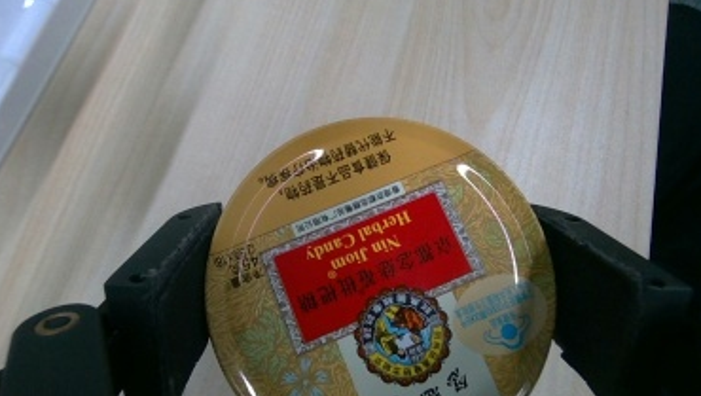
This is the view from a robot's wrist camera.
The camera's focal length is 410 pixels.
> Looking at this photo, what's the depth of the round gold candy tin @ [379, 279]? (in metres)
0.077
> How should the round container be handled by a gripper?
It should be held by its opposite sides with moderate force so that it neither slips nor dents.
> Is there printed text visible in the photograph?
Yes, printed text is visible.
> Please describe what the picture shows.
The picture shows a round, gold-coloured Nin Jiom Herbal Candy tin, appearing upside down, between black gripper fingers above a pale wood-grain surface.
